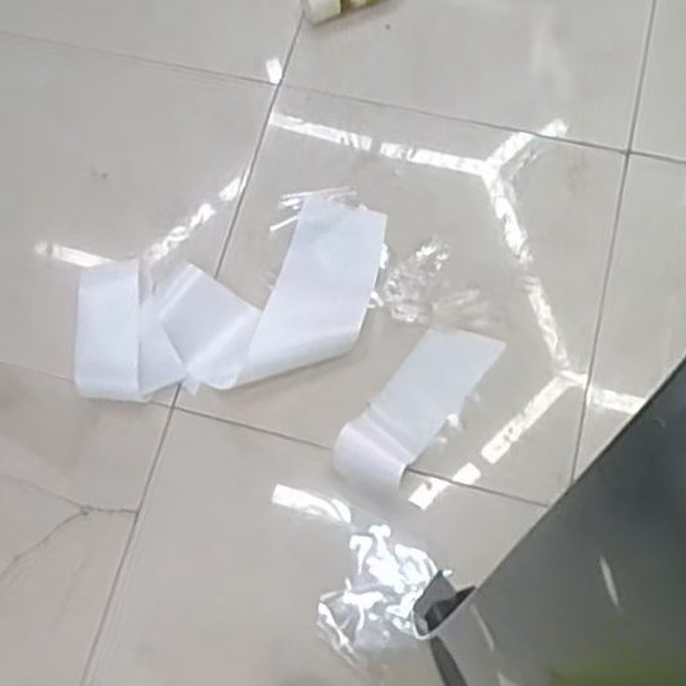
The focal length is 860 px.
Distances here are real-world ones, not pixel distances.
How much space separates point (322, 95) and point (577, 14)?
44.8 cm

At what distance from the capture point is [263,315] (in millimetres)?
1253

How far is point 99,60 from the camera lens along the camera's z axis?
1462 mm

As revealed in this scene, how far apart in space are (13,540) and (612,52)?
1.186 meters

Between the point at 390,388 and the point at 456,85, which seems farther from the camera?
the point at 456,85

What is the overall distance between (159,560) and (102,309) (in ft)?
1.179

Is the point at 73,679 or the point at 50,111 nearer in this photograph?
the point at 73,679

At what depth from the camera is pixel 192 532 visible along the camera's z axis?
121.6 centimetres

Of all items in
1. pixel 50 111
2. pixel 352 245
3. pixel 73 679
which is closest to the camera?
pixel 73 679

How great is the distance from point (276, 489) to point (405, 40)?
0.754 meters

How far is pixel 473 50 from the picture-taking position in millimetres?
1420

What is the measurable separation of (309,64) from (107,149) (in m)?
0.435

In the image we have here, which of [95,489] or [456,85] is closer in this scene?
[95,489]

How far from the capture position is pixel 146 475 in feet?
3.962

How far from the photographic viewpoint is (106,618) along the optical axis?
1.162 m

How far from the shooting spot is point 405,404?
1241mm

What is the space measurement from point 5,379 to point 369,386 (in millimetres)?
526

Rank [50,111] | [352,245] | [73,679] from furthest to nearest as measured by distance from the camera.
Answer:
[50,111], [352,245], [73,679]

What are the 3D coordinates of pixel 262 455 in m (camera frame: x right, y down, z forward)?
(-0.116, 0.161, 1.242)

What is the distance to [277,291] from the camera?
1.266m

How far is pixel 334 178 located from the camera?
1.327 meters

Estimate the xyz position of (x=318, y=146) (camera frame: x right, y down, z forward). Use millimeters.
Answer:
(-38, -303, 1322)

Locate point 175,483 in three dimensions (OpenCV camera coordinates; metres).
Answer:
(-0.233, 0.196, 1.203)
